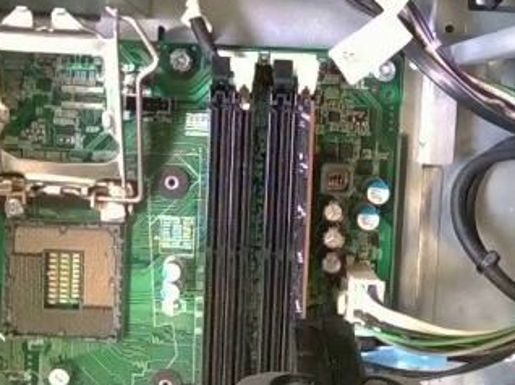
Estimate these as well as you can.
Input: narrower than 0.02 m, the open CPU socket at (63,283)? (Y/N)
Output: N.
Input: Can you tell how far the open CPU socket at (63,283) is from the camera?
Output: Roughly 0.231 m.
